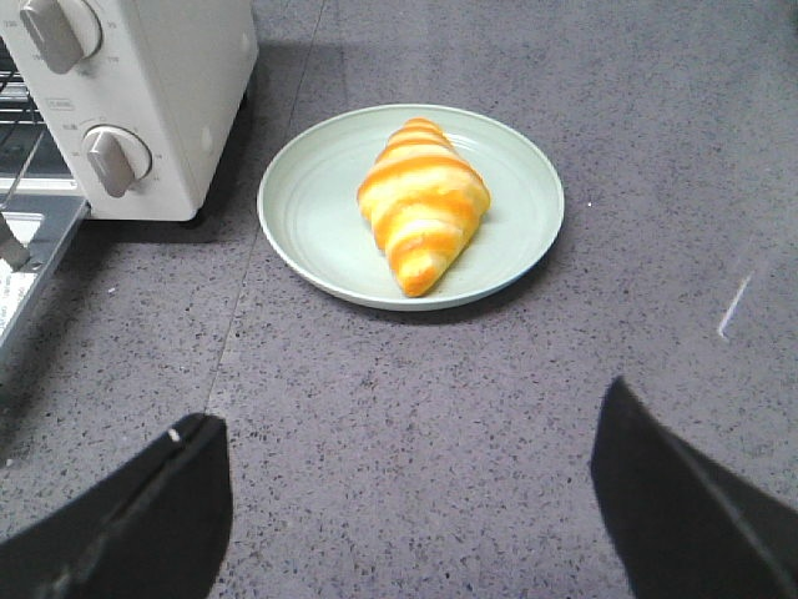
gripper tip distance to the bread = 264 mm
